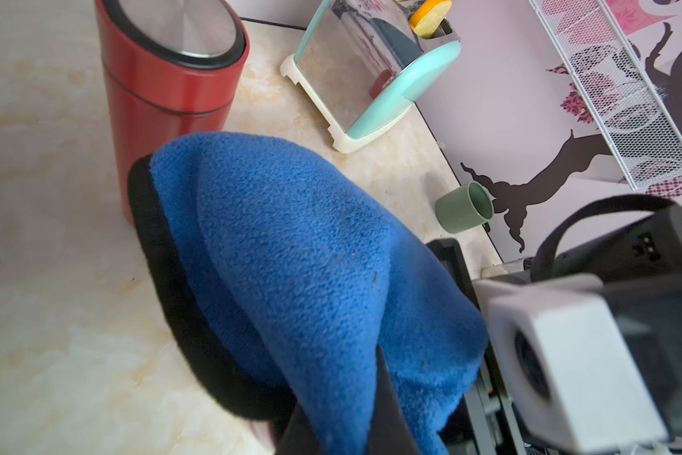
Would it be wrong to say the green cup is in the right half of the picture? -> no
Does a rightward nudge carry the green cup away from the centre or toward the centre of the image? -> away from the centre
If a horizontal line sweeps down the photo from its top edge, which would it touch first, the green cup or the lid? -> the lid
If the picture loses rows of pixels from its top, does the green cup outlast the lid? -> yes
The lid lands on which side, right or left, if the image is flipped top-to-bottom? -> left
